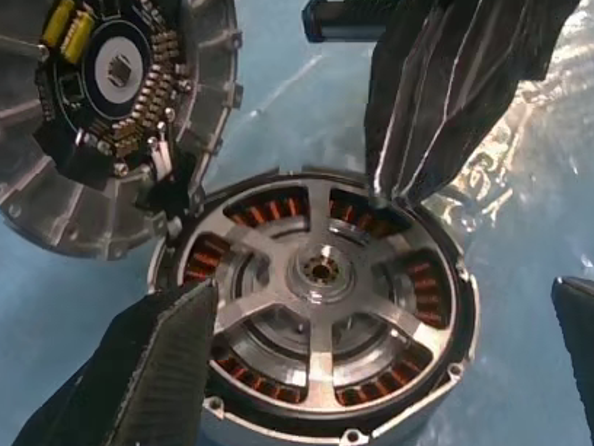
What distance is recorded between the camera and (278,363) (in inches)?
5.76

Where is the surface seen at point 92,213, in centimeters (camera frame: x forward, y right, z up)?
(13.7, -4.8, 0.2)

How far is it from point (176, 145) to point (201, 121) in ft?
0.033

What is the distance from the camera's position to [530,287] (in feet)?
0.679

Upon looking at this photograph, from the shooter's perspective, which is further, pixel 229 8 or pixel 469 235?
pixel 469 235

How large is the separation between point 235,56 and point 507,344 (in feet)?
0.418

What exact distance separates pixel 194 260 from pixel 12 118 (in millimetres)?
64

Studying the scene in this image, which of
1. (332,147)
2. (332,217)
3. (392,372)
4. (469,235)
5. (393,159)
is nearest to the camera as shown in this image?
(393,159)

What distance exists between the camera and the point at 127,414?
66 millimetres

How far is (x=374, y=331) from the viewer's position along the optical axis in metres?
0.153

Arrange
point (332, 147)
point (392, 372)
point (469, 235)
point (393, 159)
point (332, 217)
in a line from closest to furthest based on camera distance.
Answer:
1. point (393, 159)
2. point (392, 372)
3. point (332, 217)
4. point (469, 235)
5. point (332, 147)

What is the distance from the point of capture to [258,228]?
174 mm

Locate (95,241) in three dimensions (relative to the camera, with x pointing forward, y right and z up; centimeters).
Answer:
(14.0, -4.8, -0.5)

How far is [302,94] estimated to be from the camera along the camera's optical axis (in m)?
0.271

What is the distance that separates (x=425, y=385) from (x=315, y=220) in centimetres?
6.1

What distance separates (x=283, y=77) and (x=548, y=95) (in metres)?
0.137

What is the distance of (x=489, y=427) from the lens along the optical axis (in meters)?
0.169

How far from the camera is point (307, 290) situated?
0.159 m

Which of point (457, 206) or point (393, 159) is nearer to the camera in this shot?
point (393, 159)

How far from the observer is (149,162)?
5.97 inches

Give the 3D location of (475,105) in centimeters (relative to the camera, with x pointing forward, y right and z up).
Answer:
(12.4, 3.9, 2.5)

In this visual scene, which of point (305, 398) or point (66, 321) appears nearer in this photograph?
point (305, 398)

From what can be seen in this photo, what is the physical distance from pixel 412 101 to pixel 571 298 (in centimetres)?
5.4
